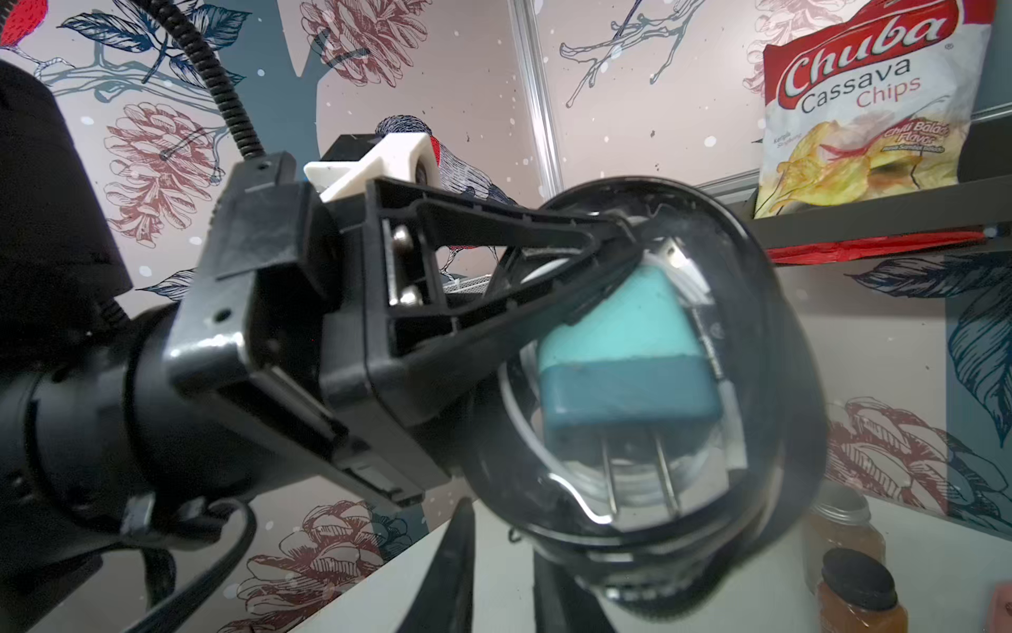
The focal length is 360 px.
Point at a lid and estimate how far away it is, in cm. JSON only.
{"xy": [859, 578], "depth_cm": 28.6}
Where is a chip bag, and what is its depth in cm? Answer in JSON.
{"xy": [869, 84], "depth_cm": 34.7}
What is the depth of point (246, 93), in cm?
50.0
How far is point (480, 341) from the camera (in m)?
0.08
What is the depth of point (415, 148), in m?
0.16
